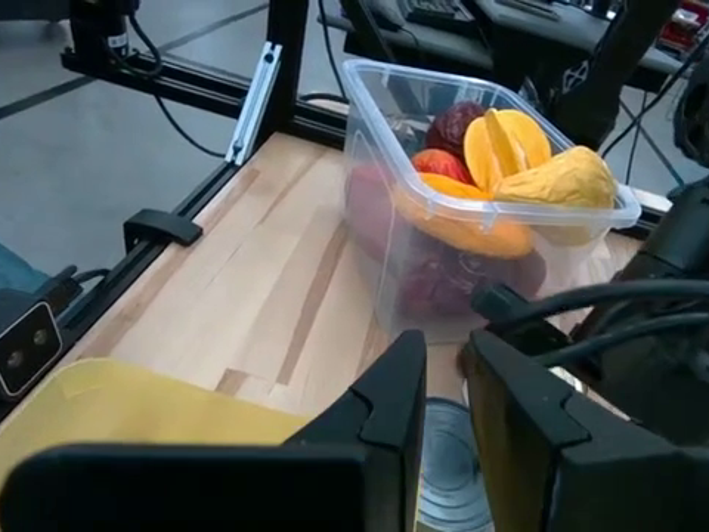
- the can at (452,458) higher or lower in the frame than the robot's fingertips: Lower
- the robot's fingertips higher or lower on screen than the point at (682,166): Lower
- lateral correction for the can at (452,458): Right
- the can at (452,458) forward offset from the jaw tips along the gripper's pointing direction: 5.4in
